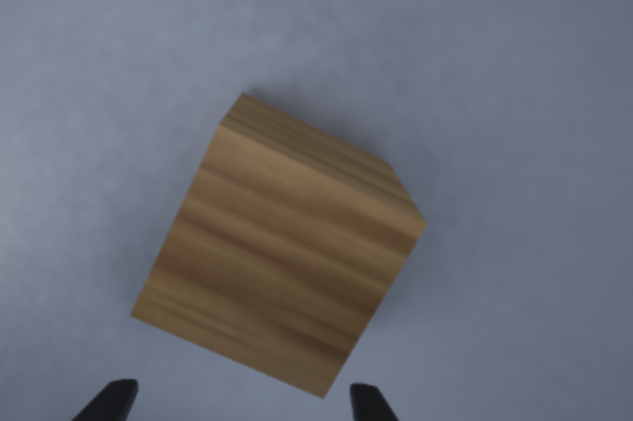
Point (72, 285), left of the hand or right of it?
left
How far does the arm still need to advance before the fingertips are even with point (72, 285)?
1.8 centimeters
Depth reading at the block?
8.9 centimeters
